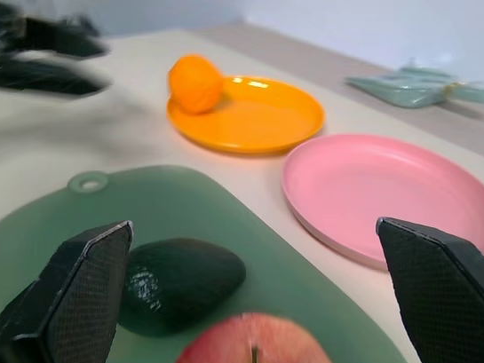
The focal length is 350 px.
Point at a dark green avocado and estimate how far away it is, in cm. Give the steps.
Position in the image: (180, 279)
Endpoints: (176, 332), (191, 239)
Span in pixels = √((191 - 176)² + (332 - 239)²) = 94 px
Real span ≈ 5.6 cm
Depth = focal length · real span / span in pixels = 350 · 5.6 / 94 = 20.9 cm
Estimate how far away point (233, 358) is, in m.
0.146
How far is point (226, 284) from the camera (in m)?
0.214
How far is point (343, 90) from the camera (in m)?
0.524
